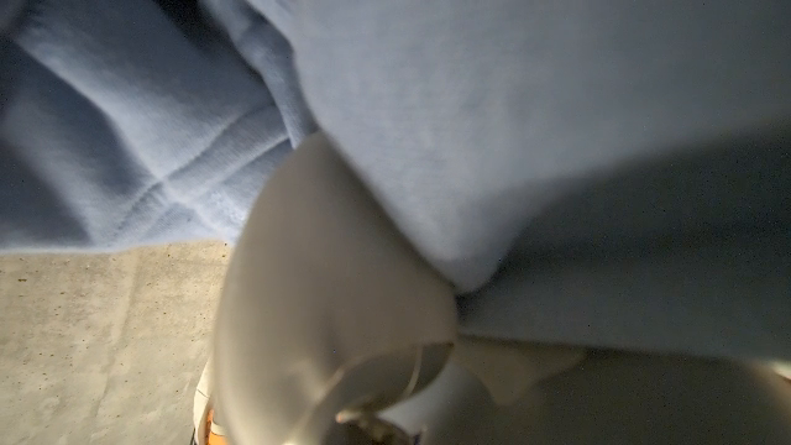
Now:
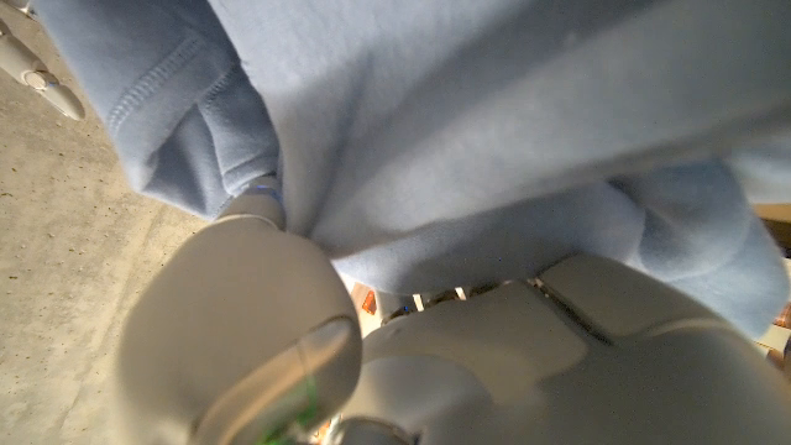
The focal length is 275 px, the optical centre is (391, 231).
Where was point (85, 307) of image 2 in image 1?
[99, 303]
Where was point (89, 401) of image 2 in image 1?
[118, 390]
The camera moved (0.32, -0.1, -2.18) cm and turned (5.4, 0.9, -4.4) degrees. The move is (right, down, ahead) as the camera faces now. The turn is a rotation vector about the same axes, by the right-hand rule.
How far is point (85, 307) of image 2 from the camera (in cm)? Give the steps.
In image 1: (99, 303)
Lens distortion: small
Without the rotation = (99, 303) rotated by (-5.4, -0.9, 4.4) degrees = (76, 309)
Parallax in x = 76 - 85 = -9 px, too small to triangulate
Estimated depth ≈ 67.9 cm
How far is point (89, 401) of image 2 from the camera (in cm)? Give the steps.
In image 1: (118, 390)
Lens distortion: small, but non-square pixels can throw off triangulation
Estimated depth ≈ 74.5 cm
